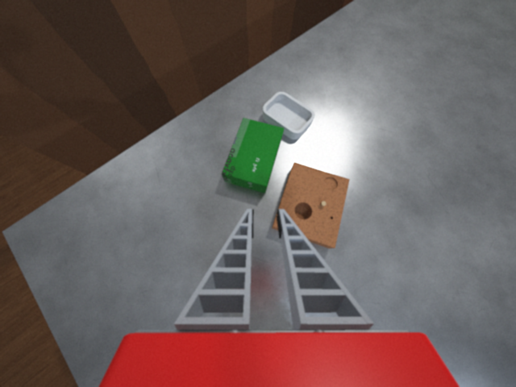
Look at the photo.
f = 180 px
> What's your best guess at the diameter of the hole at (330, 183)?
2.2 cm
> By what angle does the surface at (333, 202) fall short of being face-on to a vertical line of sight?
0°
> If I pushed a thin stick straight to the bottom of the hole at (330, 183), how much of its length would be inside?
0.3 cm
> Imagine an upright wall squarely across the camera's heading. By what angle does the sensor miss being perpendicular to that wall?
18°
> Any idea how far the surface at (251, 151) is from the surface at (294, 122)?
11.8 cm
